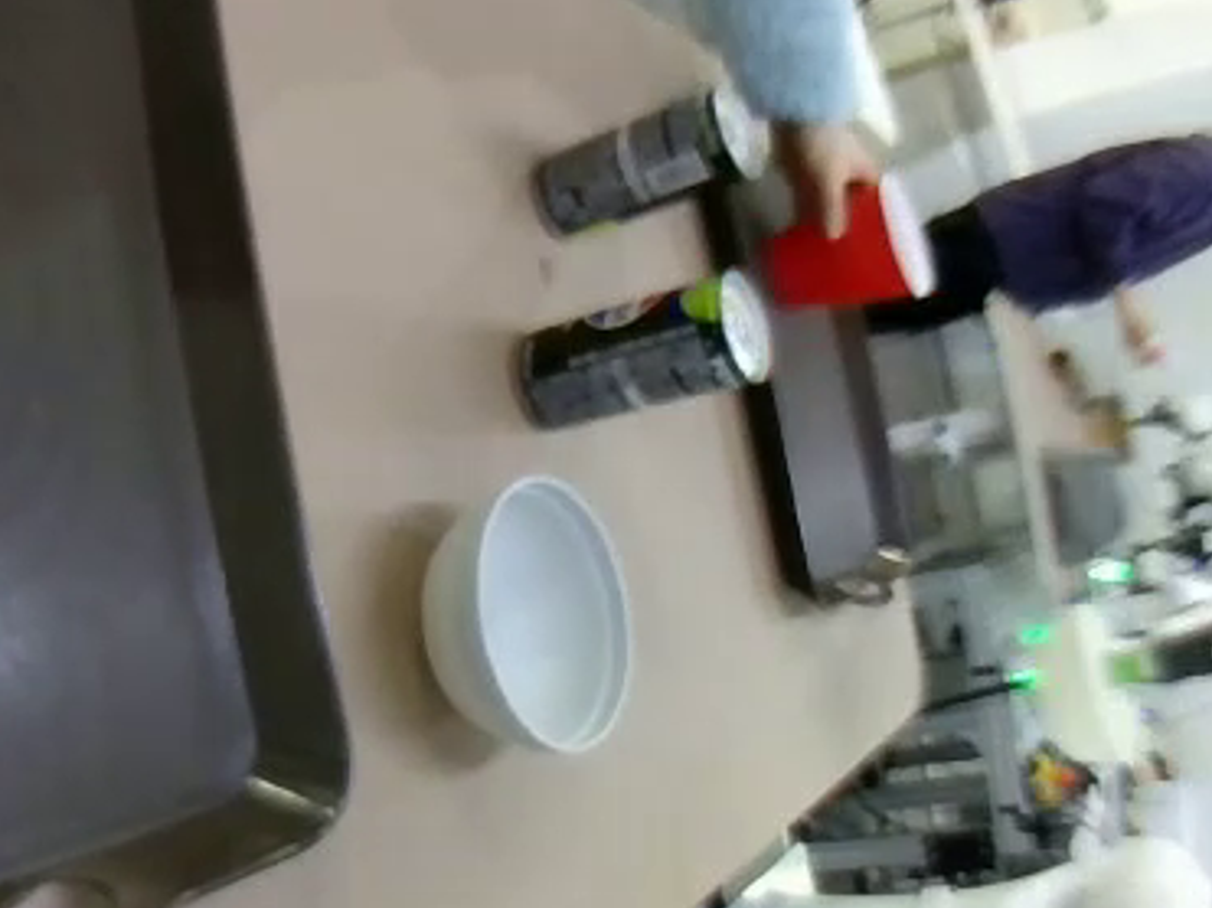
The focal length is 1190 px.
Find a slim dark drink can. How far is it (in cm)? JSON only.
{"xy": [687, 341], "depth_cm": 51.6}
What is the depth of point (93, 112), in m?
0.362
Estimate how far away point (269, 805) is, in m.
0.374
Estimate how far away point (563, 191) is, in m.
0.607
